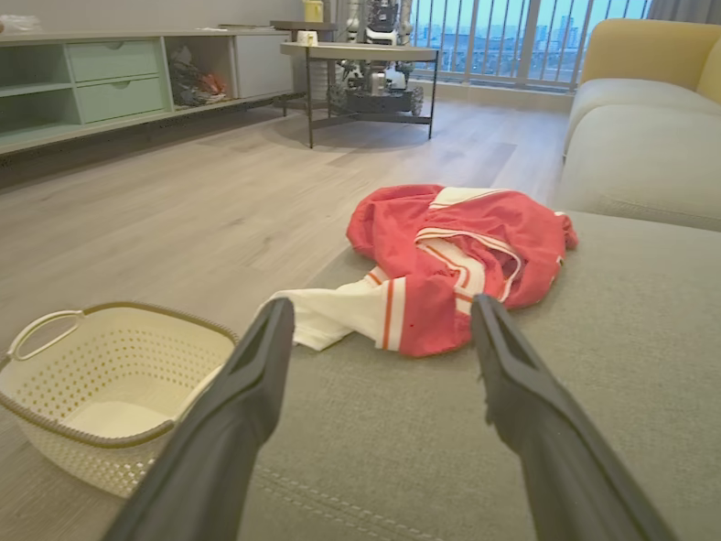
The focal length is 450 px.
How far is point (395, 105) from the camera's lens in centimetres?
293.3

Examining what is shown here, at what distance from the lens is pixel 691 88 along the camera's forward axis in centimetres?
238.1

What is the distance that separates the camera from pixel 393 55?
2.162 meters

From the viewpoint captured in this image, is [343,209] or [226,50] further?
[226,50]

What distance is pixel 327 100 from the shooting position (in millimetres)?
2895

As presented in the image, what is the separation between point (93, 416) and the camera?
73.0 cm

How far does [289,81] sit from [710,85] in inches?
92.85

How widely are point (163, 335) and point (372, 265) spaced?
17.85 inches

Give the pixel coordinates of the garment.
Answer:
(447, 266)

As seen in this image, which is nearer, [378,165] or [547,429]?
[547,429]

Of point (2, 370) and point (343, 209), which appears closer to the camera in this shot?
point (2, 370)

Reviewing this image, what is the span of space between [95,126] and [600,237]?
6.485 ft

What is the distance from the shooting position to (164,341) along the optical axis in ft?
2.405

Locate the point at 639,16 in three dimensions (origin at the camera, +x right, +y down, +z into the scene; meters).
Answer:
(2.124, -1.945, 3.249)

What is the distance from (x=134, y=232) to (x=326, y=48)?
1276mm

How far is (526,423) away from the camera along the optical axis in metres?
0.075

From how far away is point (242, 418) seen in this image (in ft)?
0.244

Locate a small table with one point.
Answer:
[360, 59]

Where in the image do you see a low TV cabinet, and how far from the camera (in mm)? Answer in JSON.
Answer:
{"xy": [41, 88], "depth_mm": 1650}

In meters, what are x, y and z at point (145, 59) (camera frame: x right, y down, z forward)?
(-0.938, -0.924, 1.965)
